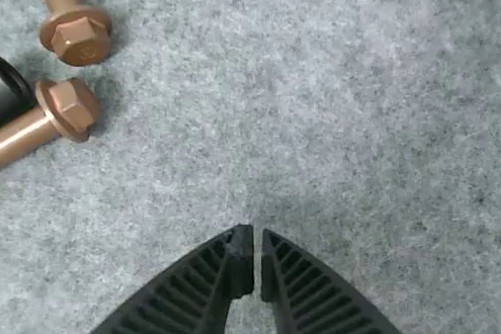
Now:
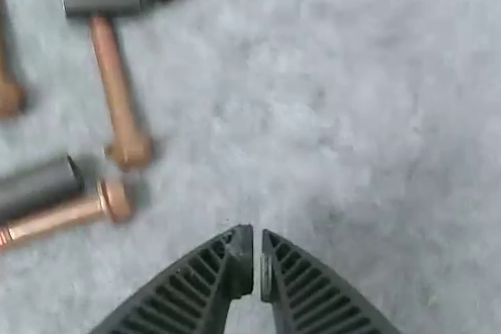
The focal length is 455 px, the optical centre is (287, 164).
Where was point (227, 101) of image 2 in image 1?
out of view
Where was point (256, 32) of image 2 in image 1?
out of view
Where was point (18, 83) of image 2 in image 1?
out of view
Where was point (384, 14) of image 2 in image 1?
out of view
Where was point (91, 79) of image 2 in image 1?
out of view
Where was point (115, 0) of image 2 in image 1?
out of view
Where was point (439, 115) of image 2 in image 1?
out of view
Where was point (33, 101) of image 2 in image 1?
out of view
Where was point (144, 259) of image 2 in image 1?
[131, 180]
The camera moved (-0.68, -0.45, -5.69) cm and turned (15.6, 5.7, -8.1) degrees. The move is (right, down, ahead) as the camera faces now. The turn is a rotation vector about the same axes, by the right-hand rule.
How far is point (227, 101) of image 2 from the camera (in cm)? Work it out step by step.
Match in image 1: out of view, so can't triangulate
Estimated depth ≈ 22.0 cm
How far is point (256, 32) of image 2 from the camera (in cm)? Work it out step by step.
Match in image 1: out of view, so can't triangulate
Estimated depth ≈ 23.6 cm
